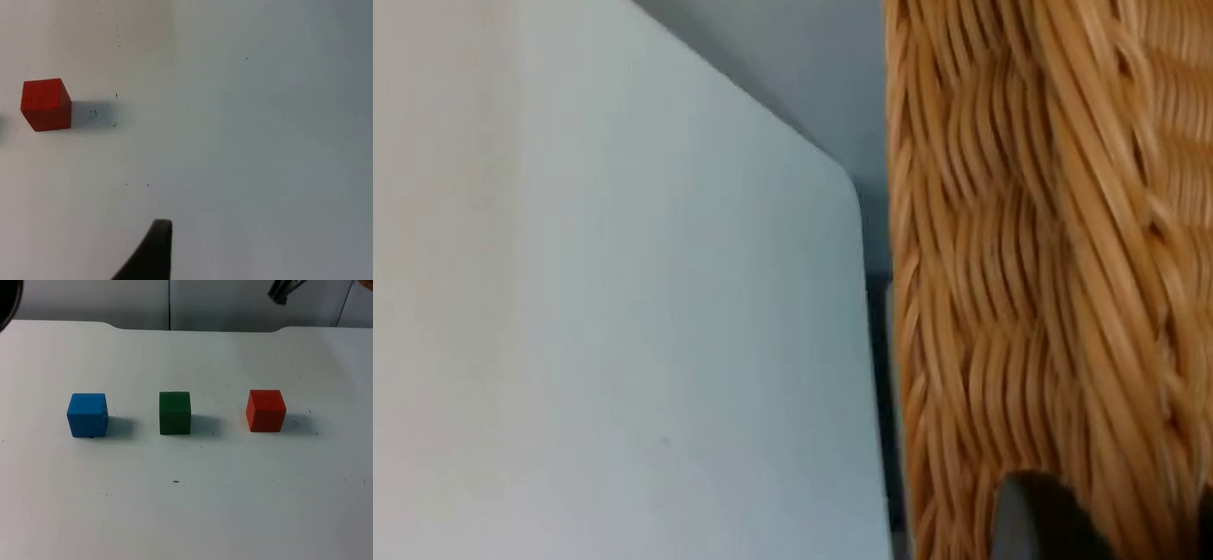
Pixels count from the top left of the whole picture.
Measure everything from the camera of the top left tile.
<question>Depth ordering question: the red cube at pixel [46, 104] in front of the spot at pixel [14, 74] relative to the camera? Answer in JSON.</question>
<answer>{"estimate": true}</answer>
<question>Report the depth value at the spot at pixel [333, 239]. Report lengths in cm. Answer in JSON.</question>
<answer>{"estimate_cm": 42.3}</answer>
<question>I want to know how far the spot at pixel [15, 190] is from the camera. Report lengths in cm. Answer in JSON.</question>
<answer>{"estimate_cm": 45.6}</answer>
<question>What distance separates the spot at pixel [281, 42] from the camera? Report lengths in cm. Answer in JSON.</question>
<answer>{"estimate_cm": 58.6}</answer>
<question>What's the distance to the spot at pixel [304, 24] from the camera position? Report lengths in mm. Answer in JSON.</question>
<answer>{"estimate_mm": 607}</answer>
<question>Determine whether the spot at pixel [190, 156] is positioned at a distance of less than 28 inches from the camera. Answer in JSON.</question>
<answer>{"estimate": true}</answer>
